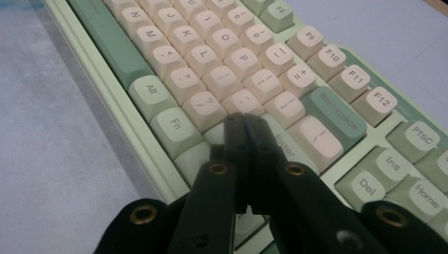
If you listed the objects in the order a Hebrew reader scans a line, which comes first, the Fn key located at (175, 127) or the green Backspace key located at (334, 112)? The green Backspace key.
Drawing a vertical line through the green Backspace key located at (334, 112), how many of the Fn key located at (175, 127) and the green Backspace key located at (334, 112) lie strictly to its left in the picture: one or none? One.
